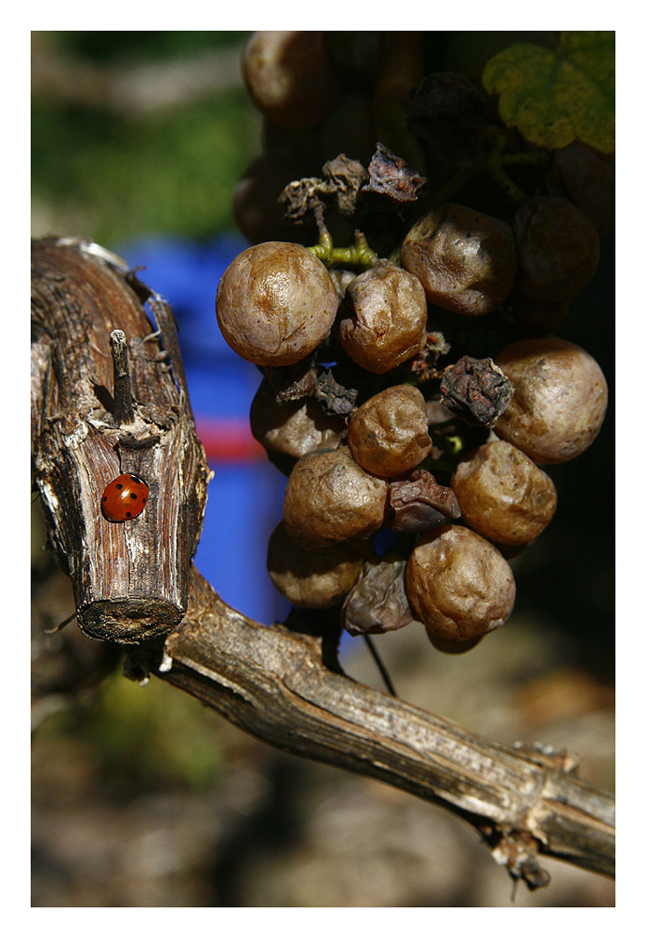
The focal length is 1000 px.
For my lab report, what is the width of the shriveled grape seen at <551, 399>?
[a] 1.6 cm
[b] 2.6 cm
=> a
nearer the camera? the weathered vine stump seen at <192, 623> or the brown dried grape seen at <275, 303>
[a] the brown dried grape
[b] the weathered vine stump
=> a
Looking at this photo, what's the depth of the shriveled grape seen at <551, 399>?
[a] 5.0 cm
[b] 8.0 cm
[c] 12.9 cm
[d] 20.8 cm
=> c
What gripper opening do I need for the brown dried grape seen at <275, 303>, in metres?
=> 0.015 m
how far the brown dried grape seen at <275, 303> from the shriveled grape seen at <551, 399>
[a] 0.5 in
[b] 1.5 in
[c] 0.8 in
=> b
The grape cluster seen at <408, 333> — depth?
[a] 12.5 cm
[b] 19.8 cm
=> a
